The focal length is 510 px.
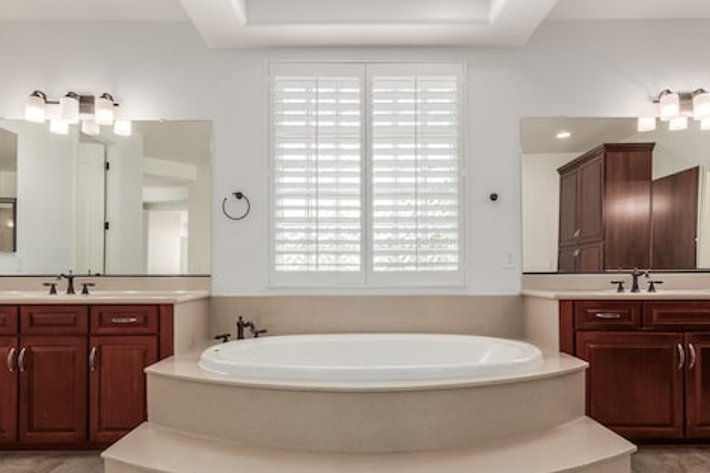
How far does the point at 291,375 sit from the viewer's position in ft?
6.96

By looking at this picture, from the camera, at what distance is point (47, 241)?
11.2ft

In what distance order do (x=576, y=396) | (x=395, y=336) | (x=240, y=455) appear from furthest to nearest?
(x=395, y=336), (x=576, y=396), (x=240, y=455)

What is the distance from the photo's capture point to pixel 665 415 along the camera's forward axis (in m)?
2.72

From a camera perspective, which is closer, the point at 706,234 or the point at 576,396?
the point at 576,396

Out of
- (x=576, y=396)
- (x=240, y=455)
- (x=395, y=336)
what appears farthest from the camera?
(x=395, y=336)

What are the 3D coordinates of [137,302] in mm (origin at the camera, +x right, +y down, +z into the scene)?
(-1180, 361, 2758)

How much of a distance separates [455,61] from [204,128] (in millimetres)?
1730

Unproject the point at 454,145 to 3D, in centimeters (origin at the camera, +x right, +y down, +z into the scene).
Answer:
(66, -60, 339)

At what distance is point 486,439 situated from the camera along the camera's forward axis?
2.08 meters

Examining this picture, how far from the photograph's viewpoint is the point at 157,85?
3.47 m

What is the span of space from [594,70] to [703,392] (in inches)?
83.5

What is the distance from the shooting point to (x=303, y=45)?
11.1ft

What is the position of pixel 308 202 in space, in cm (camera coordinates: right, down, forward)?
(-31, -22, 336)

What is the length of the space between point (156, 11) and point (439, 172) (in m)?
2.09

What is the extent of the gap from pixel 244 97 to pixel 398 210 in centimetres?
127

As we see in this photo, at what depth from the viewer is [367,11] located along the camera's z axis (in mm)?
3083

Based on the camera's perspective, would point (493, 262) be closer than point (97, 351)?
No

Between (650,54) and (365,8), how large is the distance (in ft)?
6.37

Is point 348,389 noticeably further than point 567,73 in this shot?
No

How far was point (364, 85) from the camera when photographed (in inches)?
134

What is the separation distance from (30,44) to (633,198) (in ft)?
13.5

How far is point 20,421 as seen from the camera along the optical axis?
2.73m
